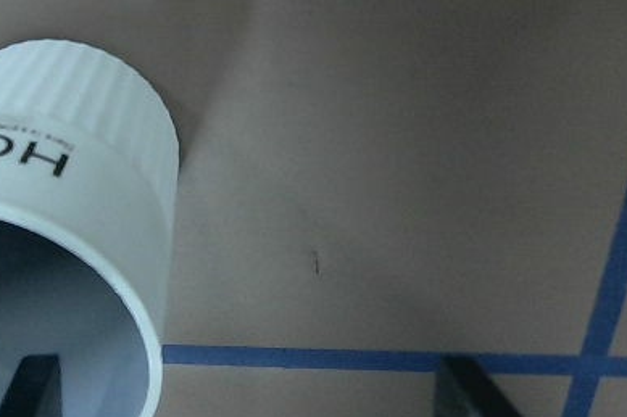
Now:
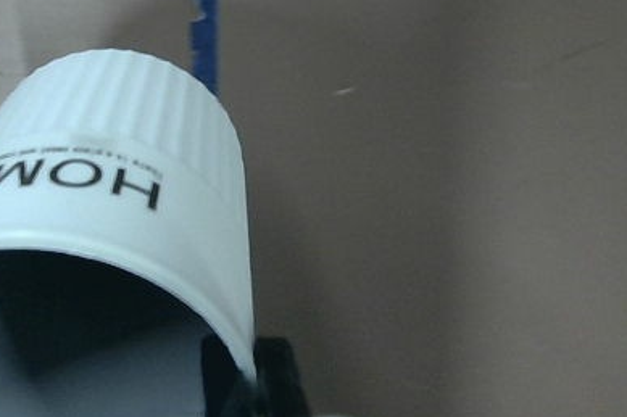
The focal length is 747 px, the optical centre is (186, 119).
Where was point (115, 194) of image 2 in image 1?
moved
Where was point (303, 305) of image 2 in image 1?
out of view
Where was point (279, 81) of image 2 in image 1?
out of view
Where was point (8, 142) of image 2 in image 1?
moved
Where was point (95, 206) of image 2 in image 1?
moved
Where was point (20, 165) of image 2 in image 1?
moved
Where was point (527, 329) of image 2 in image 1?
out of view
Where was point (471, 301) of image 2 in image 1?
out of view
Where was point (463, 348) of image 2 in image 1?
out of view
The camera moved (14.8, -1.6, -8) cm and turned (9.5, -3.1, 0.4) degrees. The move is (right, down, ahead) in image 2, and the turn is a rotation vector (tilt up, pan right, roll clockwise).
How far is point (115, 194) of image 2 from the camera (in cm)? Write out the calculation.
In image 1: it moved, so can't triangulate
Depth by eye ≈ 14.6 cm
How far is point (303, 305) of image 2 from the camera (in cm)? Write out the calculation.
In image 1: out of view, so can't triangulate
Depth by eye ≈ 30.1 cm
